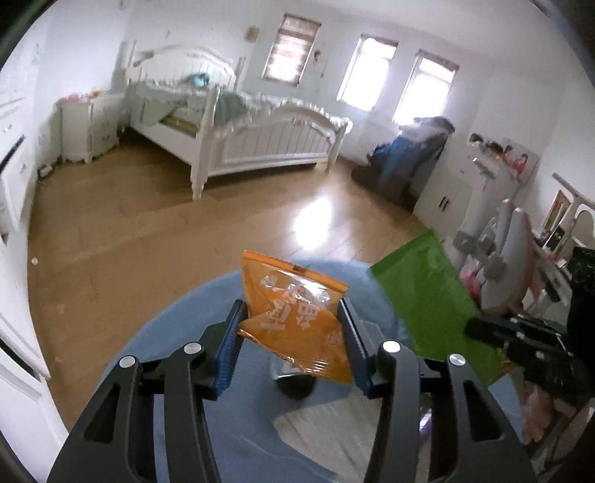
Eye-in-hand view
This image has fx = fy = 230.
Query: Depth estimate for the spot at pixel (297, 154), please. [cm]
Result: Close to 201.0 cm.
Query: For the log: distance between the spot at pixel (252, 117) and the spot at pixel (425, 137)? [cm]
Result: Best guess: 197.0 cm.
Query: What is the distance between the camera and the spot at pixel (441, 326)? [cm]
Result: Depth: 12.6 cm.
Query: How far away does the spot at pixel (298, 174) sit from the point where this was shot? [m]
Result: The camera is 2.254 m from the spot at pixel (298, 174).
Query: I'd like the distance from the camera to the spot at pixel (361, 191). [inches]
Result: The camera is 97.3 in from the spot at pixel (361, 191).
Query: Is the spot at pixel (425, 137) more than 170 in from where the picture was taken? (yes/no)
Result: no
